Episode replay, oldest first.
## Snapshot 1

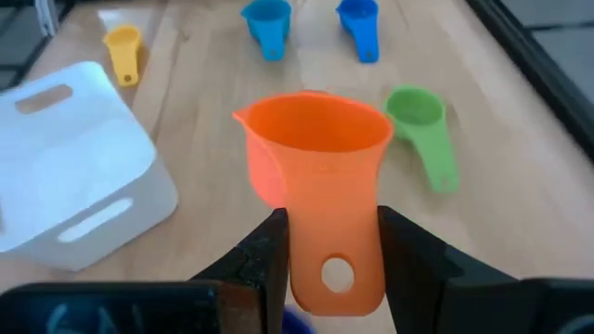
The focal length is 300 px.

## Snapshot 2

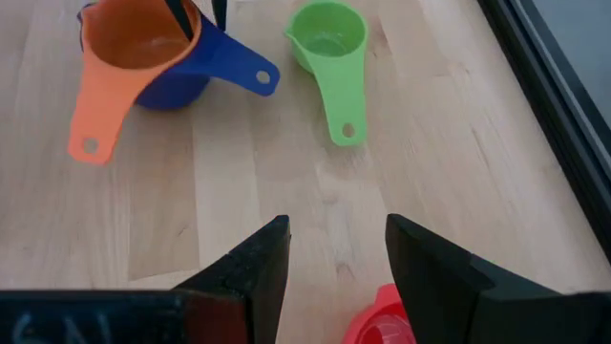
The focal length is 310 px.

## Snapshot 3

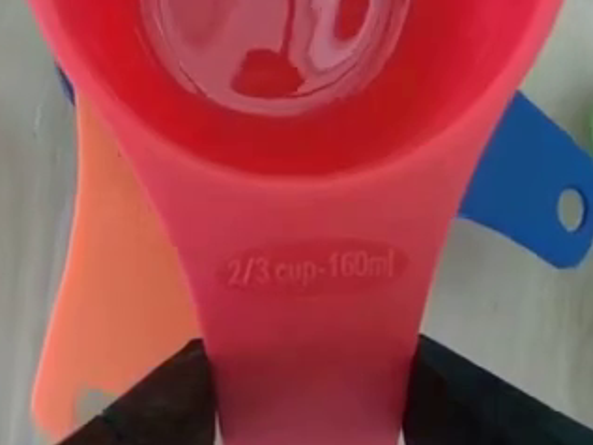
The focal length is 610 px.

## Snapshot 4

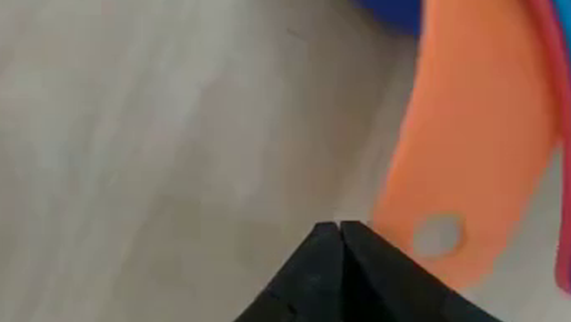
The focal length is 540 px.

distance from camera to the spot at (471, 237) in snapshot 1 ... 281 mm
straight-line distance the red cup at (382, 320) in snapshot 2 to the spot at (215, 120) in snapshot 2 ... 192 mm
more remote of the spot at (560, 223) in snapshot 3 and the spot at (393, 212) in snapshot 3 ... the spot at (560, 223) in snapshot 3
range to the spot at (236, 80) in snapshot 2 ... 220 mm
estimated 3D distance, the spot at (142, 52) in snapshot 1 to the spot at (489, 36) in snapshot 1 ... 541 mm
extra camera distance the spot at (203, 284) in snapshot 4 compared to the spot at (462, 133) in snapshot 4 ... 36 mm
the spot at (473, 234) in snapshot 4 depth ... 108 mm
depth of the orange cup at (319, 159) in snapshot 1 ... 118 mm
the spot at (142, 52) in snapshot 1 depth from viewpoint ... 479 mm
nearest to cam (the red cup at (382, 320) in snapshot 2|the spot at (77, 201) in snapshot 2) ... the red cup at (382, 320) in snapshot 2
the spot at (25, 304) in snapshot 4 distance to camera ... 128 mm
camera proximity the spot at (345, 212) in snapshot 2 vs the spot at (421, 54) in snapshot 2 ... the spot at (345, 212) in snapshot 2
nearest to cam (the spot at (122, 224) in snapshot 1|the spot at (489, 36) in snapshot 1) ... the spot at (122, 224) in snapshot 1
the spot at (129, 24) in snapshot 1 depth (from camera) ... 531 mm
